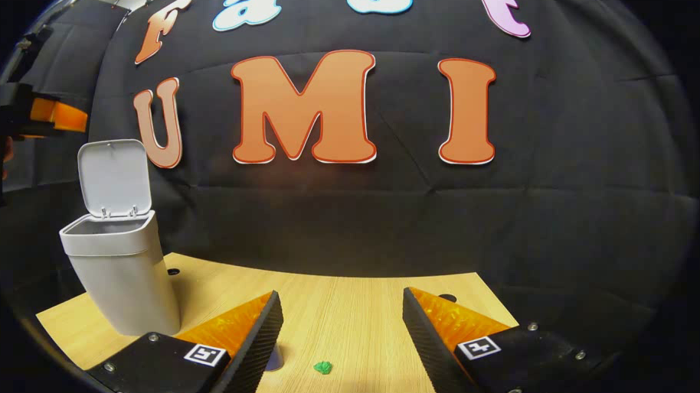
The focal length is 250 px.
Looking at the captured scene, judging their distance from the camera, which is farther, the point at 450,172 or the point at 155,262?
the point at 450,172

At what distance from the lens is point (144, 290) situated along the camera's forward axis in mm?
318

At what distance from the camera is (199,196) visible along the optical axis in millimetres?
636

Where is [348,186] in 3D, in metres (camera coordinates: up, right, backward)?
(0.029, -0.004, -0.605)

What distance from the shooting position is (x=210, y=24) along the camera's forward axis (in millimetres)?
485

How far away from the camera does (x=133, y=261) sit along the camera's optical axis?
30.4 cm

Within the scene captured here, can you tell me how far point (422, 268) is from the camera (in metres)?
0.694

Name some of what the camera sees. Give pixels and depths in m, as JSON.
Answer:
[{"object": "green paper", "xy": [323, 366], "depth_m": 0.341}]

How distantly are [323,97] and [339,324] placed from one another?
595mm

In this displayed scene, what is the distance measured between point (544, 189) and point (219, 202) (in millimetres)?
983

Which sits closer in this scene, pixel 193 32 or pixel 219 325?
pixel 219 325

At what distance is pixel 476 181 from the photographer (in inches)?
23.43

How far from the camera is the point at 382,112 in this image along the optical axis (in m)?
0.547

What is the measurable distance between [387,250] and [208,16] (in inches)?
39.58

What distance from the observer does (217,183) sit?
2.023ft

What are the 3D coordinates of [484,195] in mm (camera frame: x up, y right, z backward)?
(0, 371, -607)

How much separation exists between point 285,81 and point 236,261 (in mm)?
637

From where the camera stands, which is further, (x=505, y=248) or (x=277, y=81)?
(x=505, y=248)
